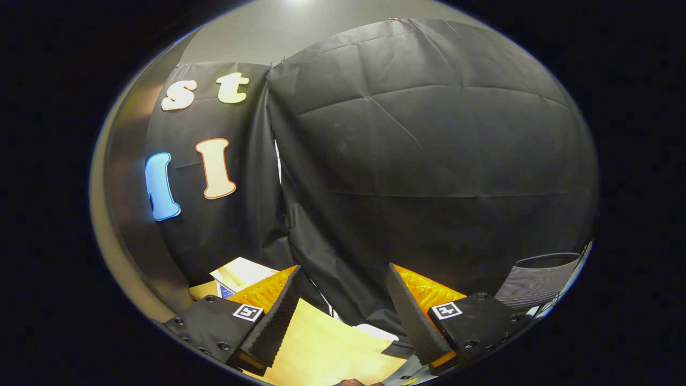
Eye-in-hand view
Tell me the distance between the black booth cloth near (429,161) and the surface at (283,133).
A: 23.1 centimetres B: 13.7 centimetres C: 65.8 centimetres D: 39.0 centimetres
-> C: 65.8 centimetres
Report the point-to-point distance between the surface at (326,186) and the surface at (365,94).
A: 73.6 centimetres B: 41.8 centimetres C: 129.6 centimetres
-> B: 41.8 centimetres
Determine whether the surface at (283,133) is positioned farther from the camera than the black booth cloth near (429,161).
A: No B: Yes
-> B: Yes
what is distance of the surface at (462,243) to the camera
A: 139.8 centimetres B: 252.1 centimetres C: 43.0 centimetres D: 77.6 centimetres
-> C: 43.0 centimetres
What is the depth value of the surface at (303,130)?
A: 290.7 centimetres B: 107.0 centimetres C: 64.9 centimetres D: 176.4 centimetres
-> C: 64.9 centimetres
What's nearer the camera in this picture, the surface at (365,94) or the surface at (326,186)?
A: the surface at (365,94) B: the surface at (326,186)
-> A: the surface at (365,94)
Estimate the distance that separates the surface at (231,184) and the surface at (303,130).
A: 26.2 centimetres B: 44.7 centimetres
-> B: 44.7 centimetres
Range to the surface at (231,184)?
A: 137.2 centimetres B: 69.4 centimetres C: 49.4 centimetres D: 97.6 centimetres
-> B: 69.4 centimetres
